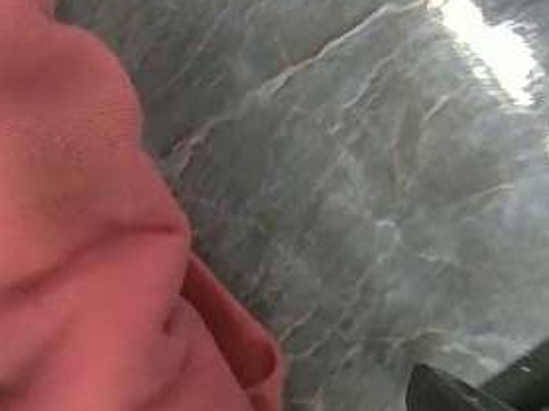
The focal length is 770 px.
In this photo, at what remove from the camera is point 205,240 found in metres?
0.155

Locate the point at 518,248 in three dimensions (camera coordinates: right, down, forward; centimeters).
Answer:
(4.5, 0.9, 15.0)

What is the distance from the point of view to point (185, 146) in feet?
0.499

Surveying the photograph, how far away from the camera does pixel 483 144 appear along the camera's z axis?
14.7cm

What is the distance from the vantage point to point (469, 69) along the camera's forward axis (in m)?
0.145

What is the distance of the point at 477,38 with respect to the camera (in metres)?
0.144

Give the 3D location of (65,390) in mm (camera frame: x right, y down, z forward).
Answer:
(-35, 31, 123)

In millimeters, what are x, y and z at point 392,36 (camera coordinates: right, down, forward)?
(21, -30, 146)

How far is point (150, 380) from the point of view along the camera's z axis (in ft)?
0.411

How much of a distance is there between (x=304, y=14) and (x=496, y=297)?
2.54 inches

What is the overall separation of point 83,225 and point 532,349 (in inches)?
3.53

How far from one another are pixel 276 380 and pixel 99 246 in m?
0.044

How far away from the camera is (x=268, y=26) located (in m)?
0.147

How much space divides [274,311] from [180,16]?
0.060 m

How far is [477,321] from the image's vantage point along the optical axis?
15.3 cm

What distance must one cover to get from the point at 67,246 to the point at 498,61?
0.082 m

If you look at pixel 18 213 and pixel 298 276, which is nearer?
pixel 18 213

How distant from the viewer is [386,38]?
146 mm

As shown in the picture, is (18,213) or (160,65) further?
(160,65)

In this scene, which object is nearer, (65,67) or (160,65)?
(65,67)

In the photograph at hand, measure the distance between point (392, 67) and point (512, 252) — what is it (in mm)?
41
